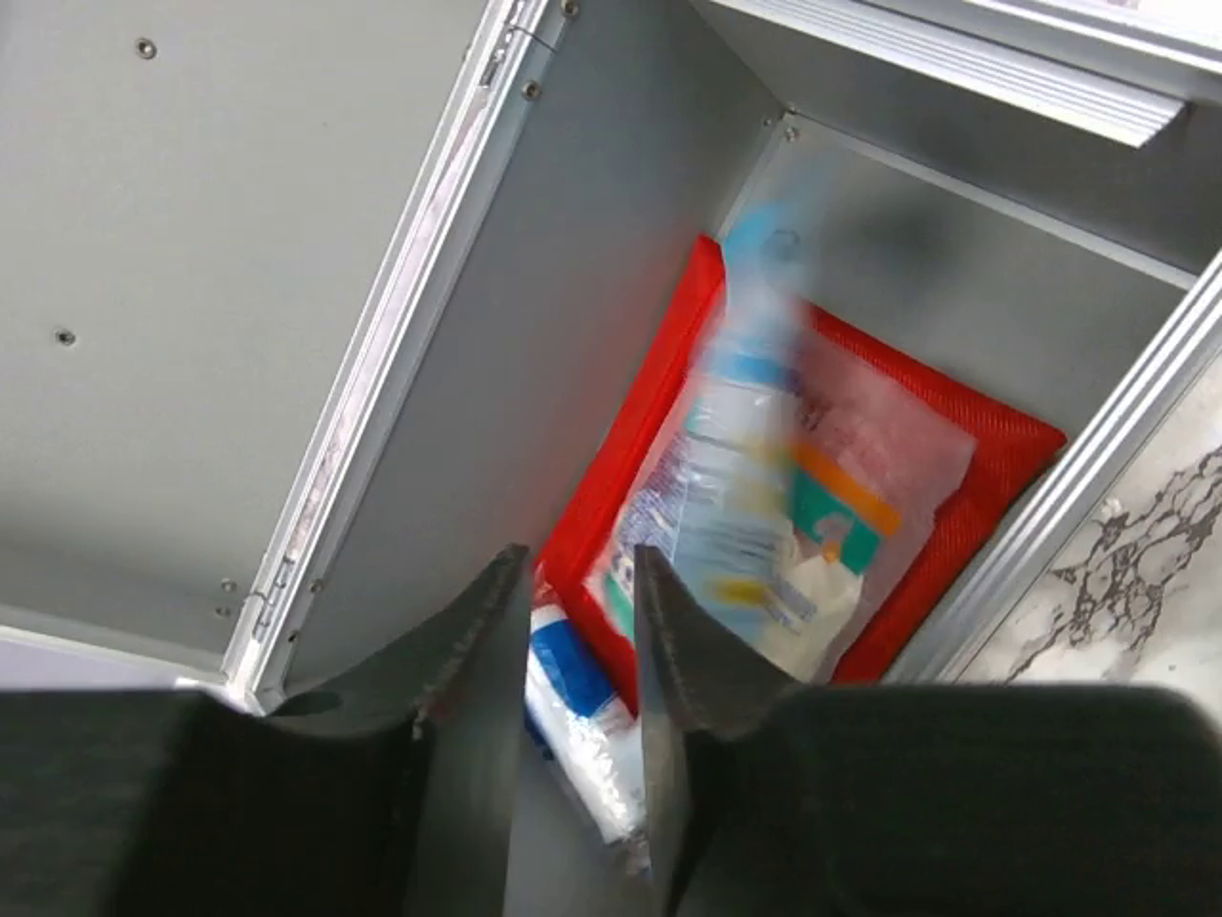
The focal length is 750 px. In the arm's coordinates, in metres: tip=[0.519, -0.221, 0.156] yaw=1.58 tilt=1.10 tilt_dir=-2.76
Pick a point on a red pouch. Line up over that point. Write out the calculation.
Red pouch: pixel (1016, 444)
Where the gripper would land: (746, 557)
Error right in the image ≈ 0.066 m
Error up in the image ≈ 0.029 m
Image right, in the arm's axes = (cos(yaw), sin(yaw)) = (cos(1.58), sin(1.58)) = (-0.009, 1.000)
Image up, in the arm's axes = (-sin(yaw), cos(yaw)) = (-1.000, -0.009)
Move = error right × image right + error up × image up = 0.066 × (-0.009, 1.000) + 0.029 × (-1.000, -0.009) = (-0.030, 0.066) m
Goal = tip + move = (0.519, -0.221) + (-0.030, 0.066) = (0.489, -0.155) m
Distance to move = √((-0.030)² + 0.066²) = 0.072 m
Lined up before moving (within 0.02 m)? 0.072 ≥ 0.02, so no
